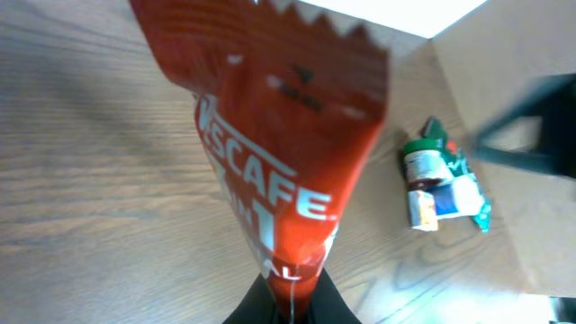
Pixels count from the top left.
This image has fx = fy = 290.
> camera to the jar @ x=428, y=174 distance pls
Answer in m. A rough figure will do. Tell me briefly.
The jar @ x=428, y=174 has a depth from the camera of 0.56 m.
> What does the jar @ x=428, y=174 measure across? Answer in m. A rough figure will do. Tell me briefly.
The jar @ x=428, y=174 measures 0.07 m across.
